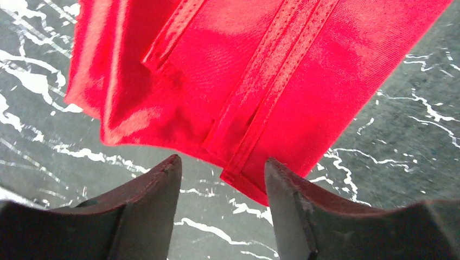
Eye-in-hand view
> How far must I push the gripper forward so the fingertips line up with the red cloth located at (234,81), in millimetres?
30 millimetres
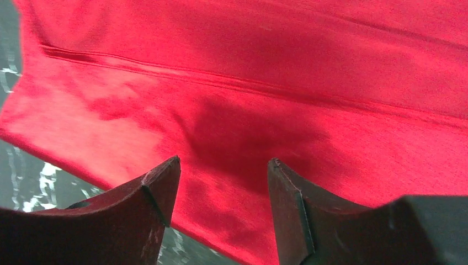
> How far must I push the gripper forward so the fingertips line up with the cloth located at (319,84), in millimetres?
24 millimetres
